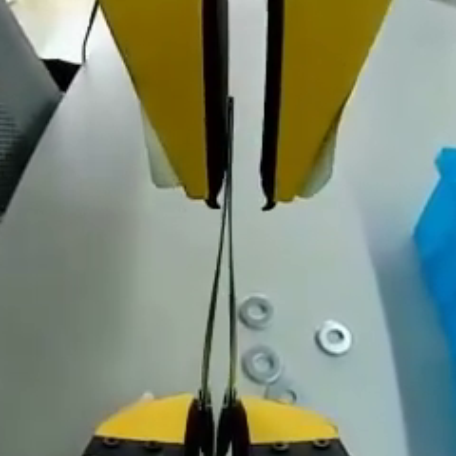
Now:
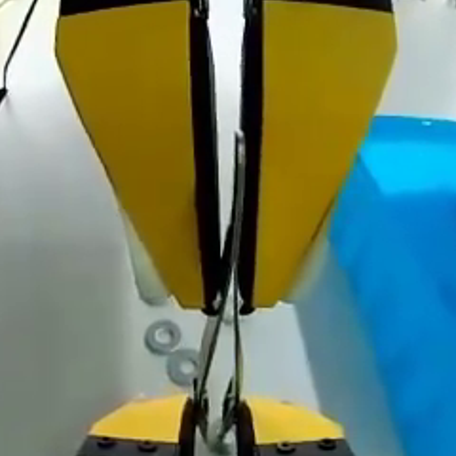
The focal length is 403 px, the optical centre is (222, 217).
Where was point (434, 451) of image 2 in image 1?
out of view
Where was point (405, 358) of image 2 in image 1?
out of view
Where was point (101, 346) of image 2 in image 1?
[191, 366]
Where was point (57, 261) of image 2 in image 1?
[142, 264]
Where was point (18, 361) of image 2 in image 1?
[95, 375]
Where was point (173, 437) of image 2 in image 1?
on the gripper
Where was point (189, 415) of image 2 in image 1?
on the gripper
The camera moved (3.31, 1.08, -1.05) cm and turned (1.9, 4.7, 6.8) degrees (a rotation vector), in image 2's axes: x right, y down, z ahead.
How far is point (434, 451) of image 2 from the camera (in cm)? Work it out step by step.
Match in image 1: out of view, so can't triangulate
Depth by eye: about 10.4 cm
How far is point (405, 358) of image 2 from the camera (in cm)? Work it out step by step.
Match in image 1: out of view, so can't triangulate
Depth by eye: about 13.0 cm
